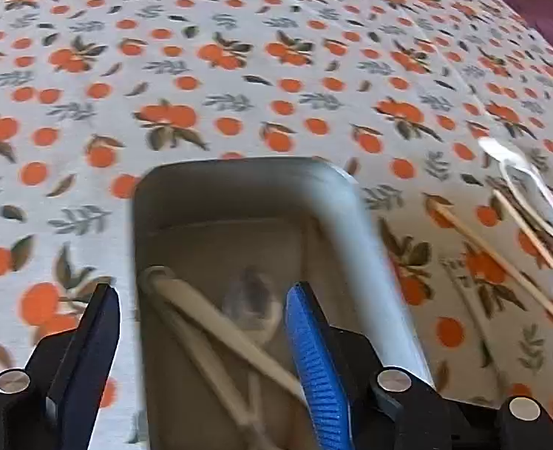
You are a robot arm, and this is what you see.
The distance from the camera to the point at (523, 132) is 17 inches.
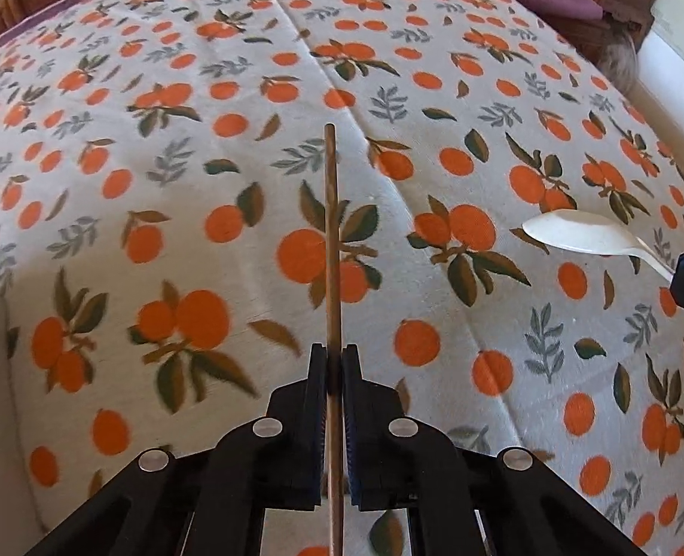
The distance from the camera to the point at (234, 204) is 7 inches.
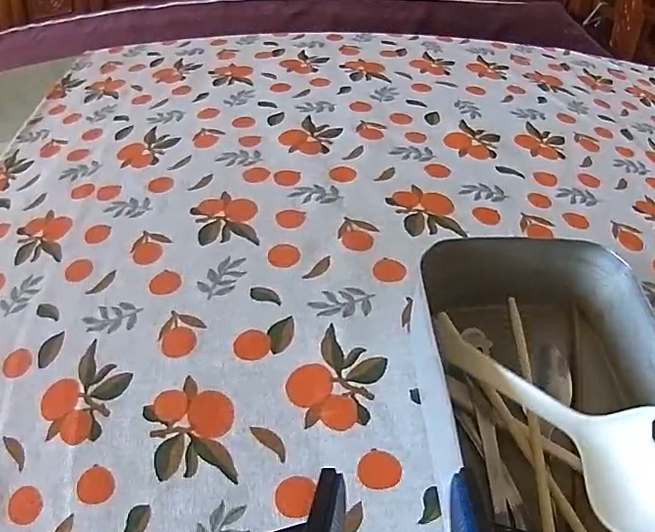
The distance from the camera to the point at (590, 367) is 12 inches.
